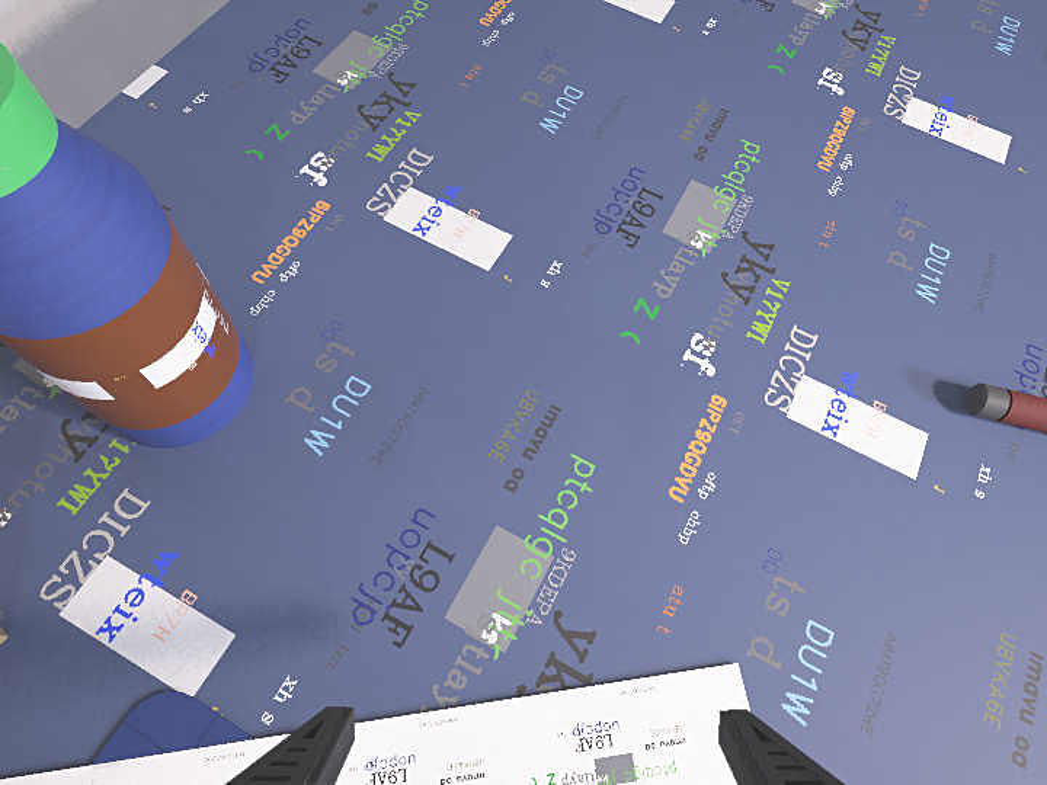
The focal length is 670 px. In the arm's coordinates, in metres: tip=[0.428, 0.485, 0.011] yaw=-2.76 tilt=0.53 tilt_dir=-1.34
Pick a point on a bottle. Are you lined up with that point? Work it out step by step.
Bottle: at (106, 284)
Going straight down, the gripper lands at: (515, 720)
Gap right in the picture ~ -0.089 m
Gap up in the picture ~ 0.082 m
Picture right, in the arm's axes = (cos(yaw), sin(yaw)) = (cos(-2.76), sin(-2.76)) = (-0.928, -0.372)
Picture up, in the arm's axes = (-sin(yaw), cos(yaw)) = (0.372, -0.928)
Move = gap right * picture right + gap up * picture up = -0.089 * (-0.928, -0.372) + 0.082 * (0.372, -0.928) = (0.113, -0.043) m
Goal = tip + move = (0.428, 0.485) + (0.113, -0.043) = (0.541, 0.442) m
Length of the move = sqrt(0.113**2 + (-0.043)**2) = 0.121 m
Lined up (within 0.02 m)? 0.121 >= 0.02, so no
